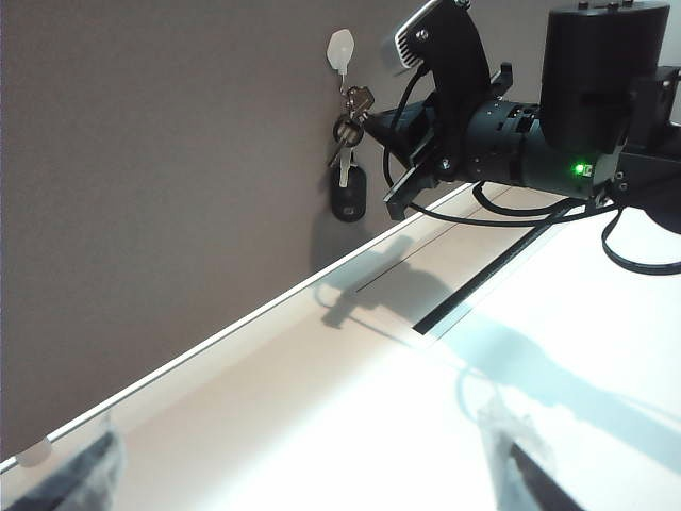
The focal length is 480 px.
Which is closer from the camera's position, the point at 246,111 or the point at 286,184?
the point at 246,111

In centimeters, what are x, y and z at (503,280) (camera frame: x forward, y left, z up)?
(56.8, -18.1, -2.8)

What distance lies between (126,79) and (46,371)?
0.682 ft

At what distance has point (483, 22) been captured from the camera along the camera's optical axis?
21.29 inches

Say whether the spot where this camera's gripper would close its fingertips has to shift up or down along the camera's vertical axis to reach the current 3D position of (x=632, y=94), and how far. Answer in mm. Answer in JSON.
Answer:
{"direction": "up", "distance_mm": 124}

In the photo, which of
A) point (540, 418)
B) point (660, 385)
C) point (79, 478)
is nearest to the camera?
point (79, 478)

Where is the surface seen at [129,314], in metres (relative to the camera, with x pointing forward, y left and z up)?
(0.369, 0.168, -0.044)

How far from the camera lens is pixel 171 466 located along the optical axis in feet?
1.213

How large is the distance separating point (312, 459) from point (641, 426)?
284mm

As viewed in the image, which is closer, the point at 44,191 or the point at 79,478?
the point at 79,478

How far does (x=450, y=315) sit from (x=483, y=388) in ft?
0.310

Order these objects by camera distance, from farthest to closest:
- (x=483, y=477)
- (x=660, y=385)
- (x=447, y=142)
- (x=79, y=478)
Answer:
1. (x=660, y=385)
2. (x=483, y=477)
3. (x=447, y=142)
4. (x=79, y=478)

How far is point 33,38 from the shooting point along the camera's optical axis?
242 millimetres

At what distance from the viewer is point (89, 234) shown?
315 mm

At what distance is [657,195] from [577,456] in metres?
0.230

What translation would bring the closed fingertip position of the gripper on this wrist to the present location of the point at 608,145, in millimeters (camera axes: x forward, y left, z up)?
(180, -155, 101)

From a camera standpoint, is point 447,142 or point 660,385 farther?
point 660,385

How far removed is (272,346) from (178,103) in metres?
0.244

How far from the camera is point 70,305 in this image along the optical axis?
1.077 feet

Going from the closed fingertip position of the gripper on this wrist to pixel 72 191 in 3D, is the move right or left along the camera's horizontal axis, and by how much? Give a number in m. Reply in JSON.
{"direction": "left", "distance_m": 0.158}

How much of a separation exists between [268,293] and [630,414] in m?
0.348

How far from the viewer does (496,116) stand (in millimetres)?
325

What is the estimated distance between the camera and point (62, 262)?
0.310m

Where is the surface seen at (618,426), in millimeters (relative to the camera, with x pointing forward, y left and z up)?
(417, -231, -146)

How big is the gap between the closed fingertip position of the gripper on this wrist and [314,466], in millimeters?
307

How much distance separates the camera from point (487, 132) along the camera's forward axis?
32.8cm

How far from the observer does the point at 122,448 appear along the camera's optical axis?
38.0 cm
